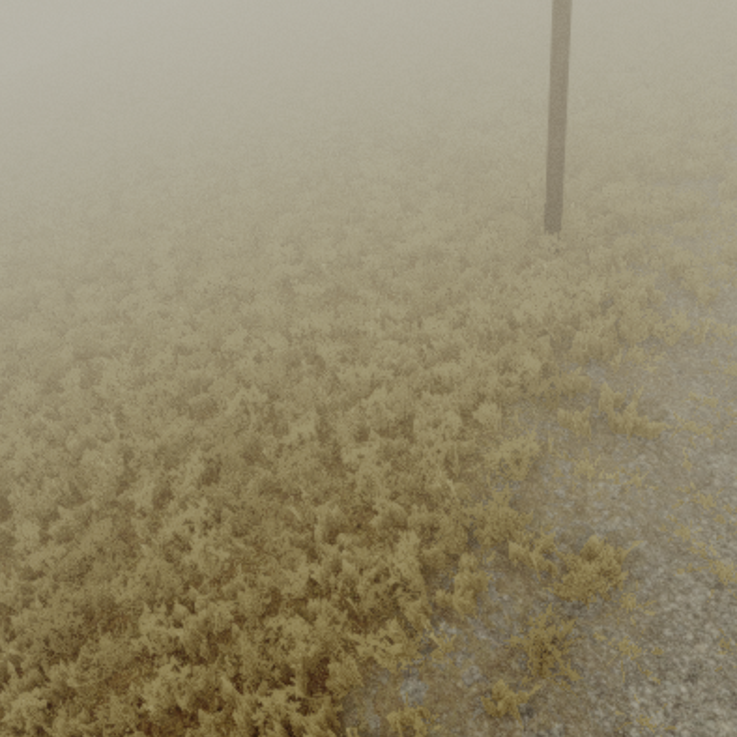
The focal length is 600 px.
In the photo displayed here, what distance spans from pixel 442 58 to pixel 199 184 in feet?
39.6

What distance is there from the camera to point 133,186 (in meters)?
17.6

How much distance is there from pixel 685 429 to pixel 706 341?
6.05 ft

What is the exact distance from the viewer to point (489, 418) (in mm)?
8210

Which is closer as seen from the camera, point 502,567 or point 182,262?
point 502,567

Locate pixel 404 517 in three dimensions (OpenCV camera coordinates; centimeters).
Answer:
(39, 177, 730)

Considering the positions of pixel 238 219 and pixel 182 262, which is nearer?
pixel 182 262

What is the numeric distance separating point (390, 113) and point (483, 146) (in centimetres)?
545

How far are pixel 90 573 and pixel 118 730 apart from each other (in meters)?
1.77

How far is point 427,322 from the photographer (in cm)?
963

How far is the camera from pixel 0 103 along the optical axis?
102 ft

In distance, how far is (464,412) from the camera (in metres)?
8.65

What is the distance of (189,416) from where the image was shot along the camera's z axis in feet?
30.4

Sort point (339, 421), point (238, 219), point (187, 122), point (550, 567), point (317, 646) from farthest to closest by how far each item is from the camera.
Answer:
point (187, 122) > point (238, 219) > point (339, 421) > point (550, 567) > point (317, 646)

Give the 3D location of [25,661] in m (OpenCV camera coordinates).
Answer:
(-3.73, 3.18, 6.14)

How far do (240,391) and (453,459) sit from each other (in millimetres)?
3102

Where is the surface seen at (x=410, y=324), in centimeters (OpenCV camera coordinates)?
(67, -77, 1045)

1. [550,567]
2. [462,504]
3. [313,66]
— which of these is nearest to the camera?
[550,567]

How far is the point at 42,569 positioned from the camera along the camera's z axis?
6.99 metres

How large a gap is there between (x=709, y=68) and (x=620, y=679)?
17.4m

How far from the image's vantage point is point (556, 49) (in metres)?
9.45

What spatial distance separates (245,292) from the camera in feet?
38.2

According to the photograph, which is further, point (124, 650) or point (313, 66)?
point (313, 66)
